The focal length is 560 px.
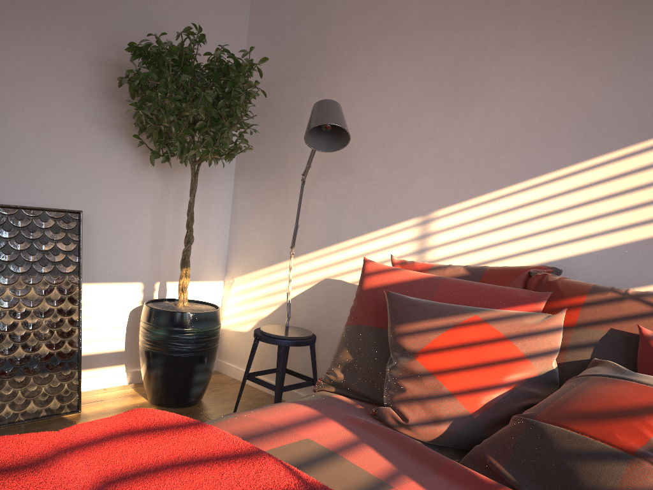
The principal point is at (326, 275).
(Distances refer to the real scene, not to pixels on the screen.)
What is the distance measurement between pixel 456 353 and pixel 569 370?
392mm

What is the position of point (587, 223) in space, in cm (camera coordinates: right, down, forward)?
(104, -21, 224)

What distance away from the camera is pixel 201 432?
126 centimetres

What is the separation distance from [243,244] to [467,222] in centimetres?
160

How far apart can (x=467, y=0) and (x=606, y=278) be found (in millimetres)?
1404

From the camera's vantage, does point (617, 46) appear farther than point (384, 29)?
No

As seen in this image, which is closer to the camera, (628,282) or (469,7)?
(628,282)

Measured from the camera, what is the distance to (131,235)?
3.24m

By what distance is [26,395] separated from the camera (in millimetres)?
2682

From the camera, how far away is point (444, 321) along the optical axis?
185 centimetres

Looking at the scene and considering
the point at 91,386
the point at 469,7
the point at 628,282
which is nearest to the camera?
the point at 628,282

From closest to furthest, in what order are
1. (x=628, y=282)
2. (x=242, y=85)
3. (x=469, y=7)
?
(x=628, y=282) < (x=469, y=7) < (x=242, y=85)

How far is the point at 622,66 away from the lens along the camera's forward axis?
2.16 metres

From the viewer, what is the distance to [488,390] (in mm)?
1659

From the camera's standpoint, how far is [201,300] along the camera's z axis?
3681 mm

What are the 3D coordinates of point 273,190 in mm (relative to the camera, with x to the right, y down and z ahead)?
(-323, -525, 3466)

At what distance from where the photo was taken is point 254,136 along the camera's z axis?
3581mm

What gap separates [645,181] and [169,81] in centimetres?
213

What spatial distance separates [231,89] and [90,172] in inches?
34.7

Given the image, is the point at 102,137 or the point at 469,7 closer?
the point at 469,7

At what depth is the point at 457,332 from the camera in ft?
5.94

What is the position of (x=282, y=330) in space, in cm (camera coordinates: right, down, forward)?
(-23, 29, 299)

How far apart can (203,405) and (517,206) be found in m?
1.97
